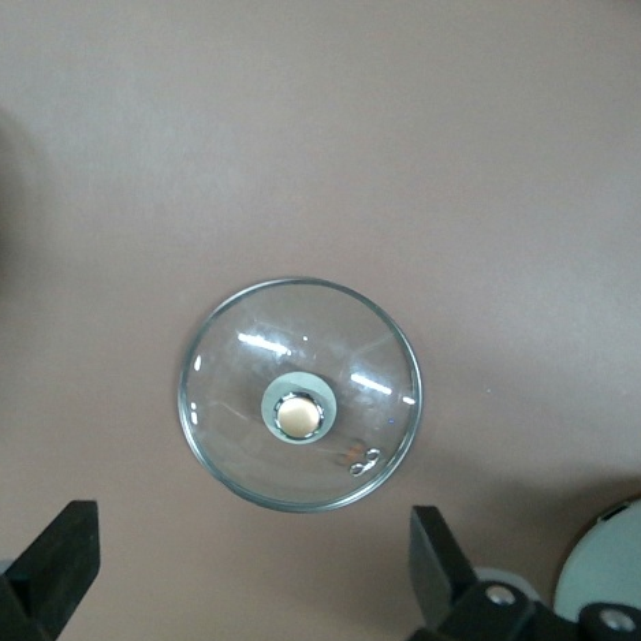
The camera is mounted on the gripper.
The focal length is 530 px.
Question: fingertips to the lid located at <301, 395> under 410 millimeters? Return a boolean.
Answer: True

